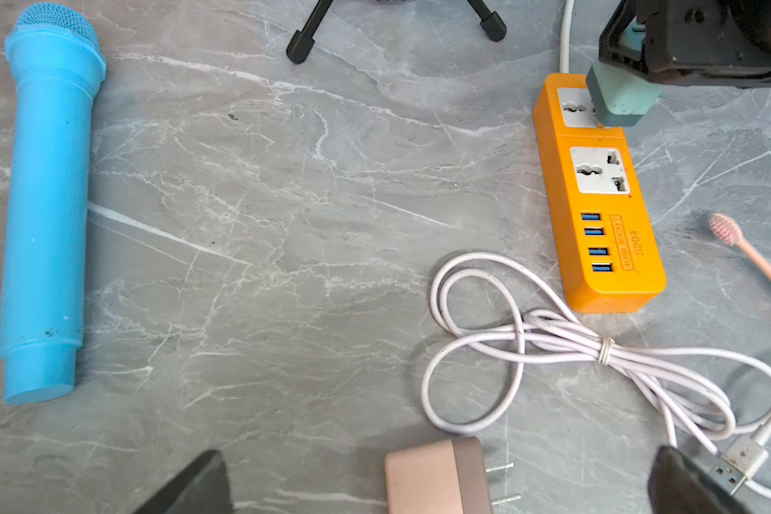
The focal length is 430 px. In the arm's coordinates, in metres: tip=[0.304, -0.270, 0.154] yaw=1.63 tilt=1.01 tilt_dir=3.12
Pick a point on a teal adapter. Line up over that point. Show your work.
Teal adapter: pixel (620, 98)
Where the gripper would land: (412, 485)
Gap right in the image: about 0.113 m
Gap up in the image: about 0.183 m
Image right, in the arm's axes = (cos(yaw), sin(yaw)) = (cos(1.63), sin(1.63)) = (-0.059, 0.998)
Image up, in the arm's axes = (-sin(yaw), cos(yaw)) = (-0.998, -0.059)
Move = gap right * image right + gap up * image up = 0.113 * (-0.059, 0.998) + 0.183 * (-0.998, -0.059) = (-0.189, 0.102) m
Goal = tip + move = (0.304, -0.270) + (-0.189, 0.102) = (0.115, -0.168) m
Length of the move = sqrt((-0.189)^2 + 0.102^2) = 0.215 m
Already lined up (within 0.02 m)? 0.215 >= 0.02, so no
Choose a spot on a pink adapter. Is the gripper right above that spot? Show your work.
Pink adapter: pixel (439, 498)
Where the gripper would land: (412, 485)
Gap right in the image: about 0.013 m
Gap up in the image: about -0.005 m
Image right, in the arm's axes = (cos(yaw), sin(yaw)) = (cos(1.63), sin(1.63)) = (-0.059, 0.998)
Image up, in the arm's axes = (-sin(yaw), cos(yaw)) = (-0.998, -0.059)
Move = gap right * image right + gap up * image up = 0.013 * (-0.059, 0.998) + (-0.005) * (-0.998, -0.059) = (0.004, 0.013) m
Goal = tip + move = (0.304, -0.270) + (0.004, 0.013) = (0.308, -0.257) m
Length of the move = sqrt(0.004^2 + 0.013^2) = 0.014 m
Lined up (within 0.02 m)? 0.014 < 0.02, so yes
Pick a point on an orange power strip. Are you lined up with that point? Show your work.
Orange power strip: pixel (579, 289)
Where the gripper would land: (412, 485)
Gap right in the image: about 0.095 m
Gap up in the image: about 0.093 m
Image right, in the arm's axes = (cos(yaw), sin(yaw)) = (cos(1.63), sin(1.63)) = (-0.059, 0.998)
Image up, in the arm's axes = (-sin(yaw), cos(yaw)) = (-0.998, -0.059)
Move = gap right * image right + gap up * image up = 0.095 * (-0.059, 0.998) + 0.093 * (-0.998, -0.059) = (-0.098, 0.089) m
Goal = tip + move = (0.304, -0.270) + (-0.098, 0.089) = (0.206, -0.181) m
Length of the move = sqrt((-0.098)^2 + 0.089^2) = 0.132 m
Lined up (within 0.02 m)? 0.132 >= 0.02, so no
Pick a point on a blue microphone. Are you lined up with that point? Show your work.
Blue microphone: pixel (46, 195)
Where the gripper would land: (412, 485)
Gap right in the image: about -0.200 m
Gap up in the image: about 0.127 m
Image right, in the arm's axes = (cos(yaw), sin(yaw)) = (cos(1.63), sin(1.63)) = (-0.059, 0.998)
Image up, in the arm's axes = (-sin(yaw), cos(yaw)) = (-0.998, -0.059)
Move = gap right * image right + gap up * image up = -0.200 * (-0.059, 0.998) + 0.127 * (-0.998, -0.059) = (-0.115, -0.207) m
Goal = tip + move = (0.304, -0.270) + (-0.115, -0.207) = (0.189, -0.477) m
Length of the move = sqrt((-0.115)^2 + (-0.207)^2) = 0.237 m
Lined up (within 0.02 m)? 0.237 >= 0.02, so no
